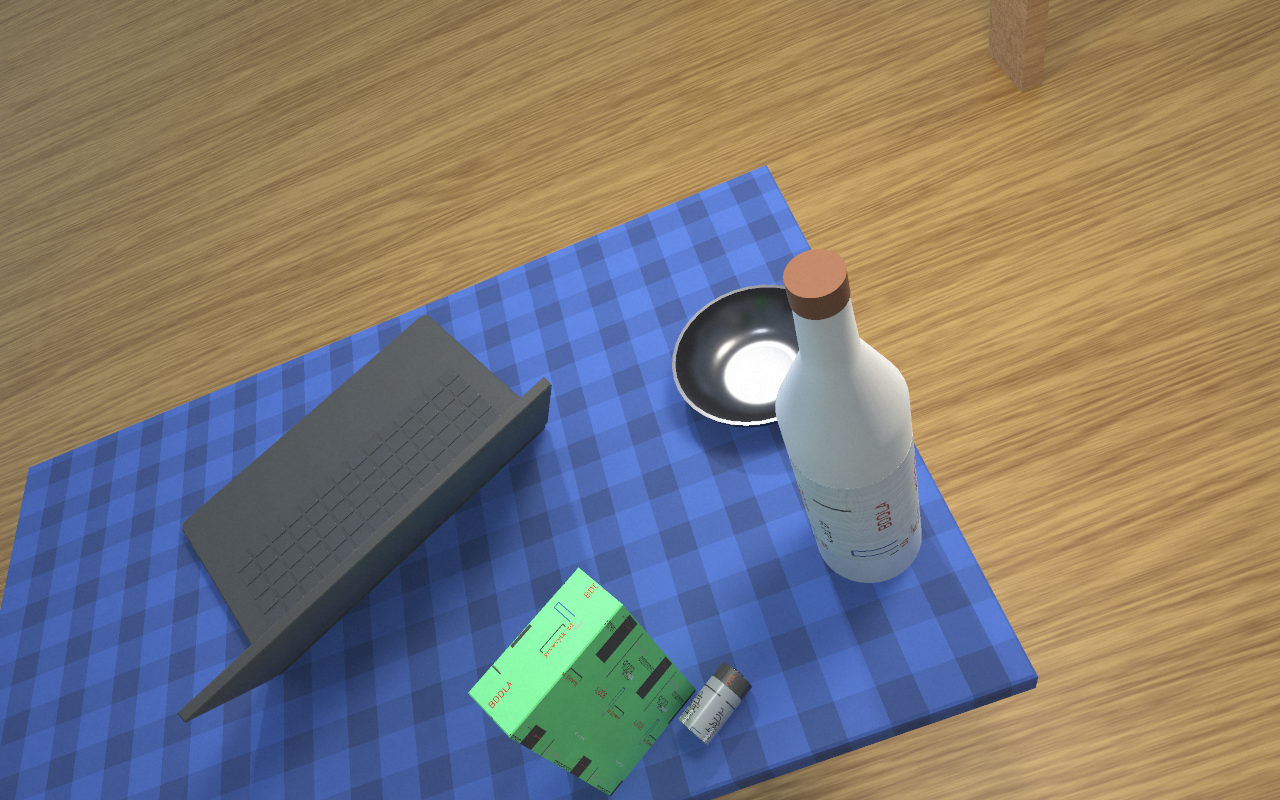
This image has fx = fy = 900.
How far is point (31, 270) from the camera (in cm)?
252.3
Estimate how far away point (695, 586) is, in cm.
68.6
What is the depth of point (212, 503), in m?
0.861
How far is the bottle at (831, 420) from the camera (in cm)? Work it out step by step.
True size ~ 7.3 cm
Edge pixels: (782, 436), (908, 396)
Apparent size = sqrt((908 - 782)**2 + (436 - 396)**2) = 132 px
Depth = focal length * true size / apparent size = 900 * 7.3 / 132 = 49.8 cm
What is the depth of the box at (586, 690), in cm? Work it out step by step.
True size ~ 9.3 cm
Edge pixels: (533, 751), (642, 627)
Apparent size = sqrt((642 - 533)**2 + (751 - 627)**2) = 165 px
Depth = focal length * true size / apparent size = 900 * 9.3 / 165 = 50.7 cm
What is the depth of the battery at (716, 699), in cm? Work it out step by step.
True size ~ 5.0 cm
Edge pixels: (692, 732), (738, 672)
Apparent size = sqrt((738 - 692)**2 + (732 - 672)**2) = 76 px
Depth = focal length * true size / apparent size = 900 * 5.0 / 76 = 59.2 cm
